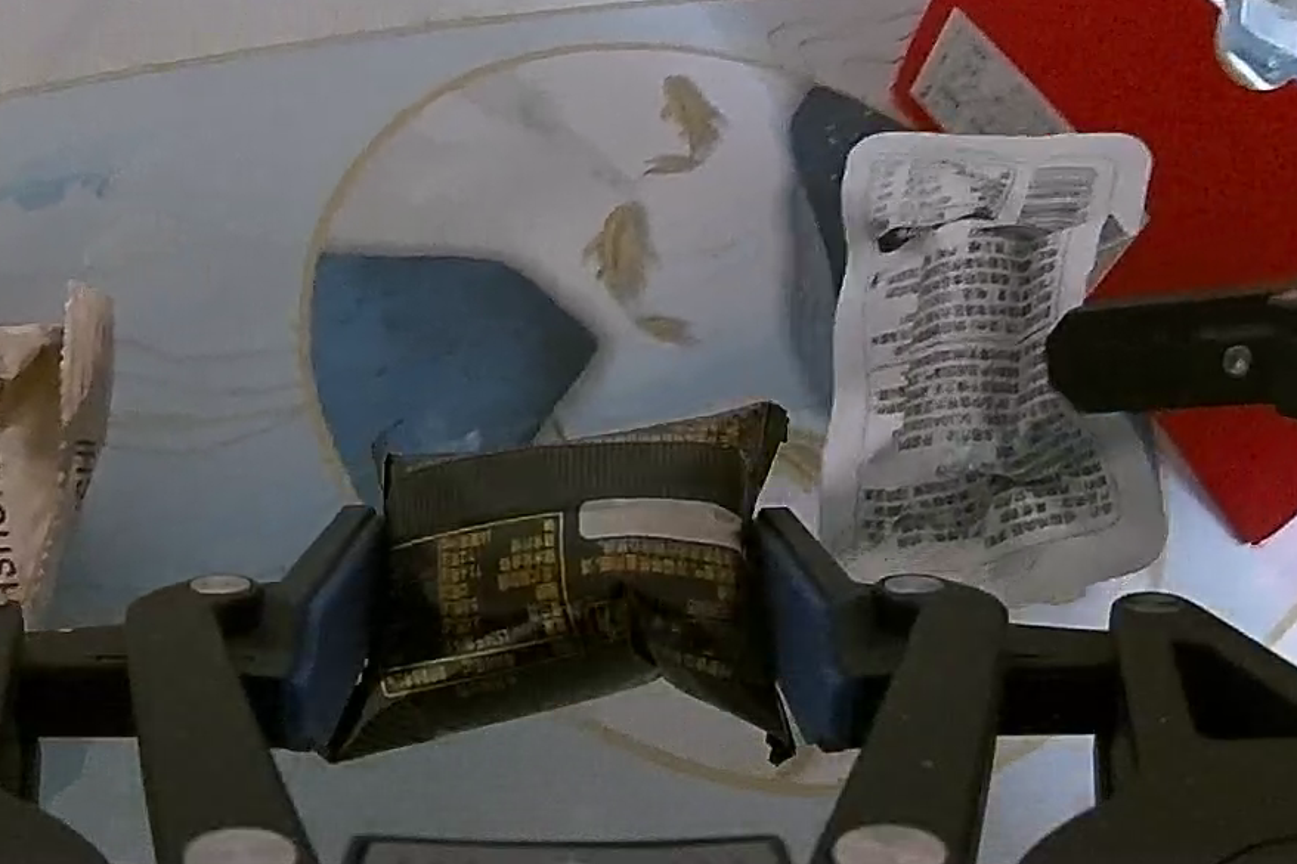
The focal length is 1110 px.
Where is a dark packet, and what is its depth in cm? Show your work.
Location: (565, 572)
Endpoints: (385, 581), (760, 582)
Size in the image = √((760 − 385)² + (582 − 581)²) = 375 px
Actual size ≈ 4.5 cm
Depth = focal length × actual size / size in the image = 1110 × 4.5 / 375 = 13.3 cm
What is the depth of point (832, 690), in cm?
9.9
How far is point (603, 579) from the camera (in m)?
0.12
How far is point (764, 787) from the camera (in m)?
0.20
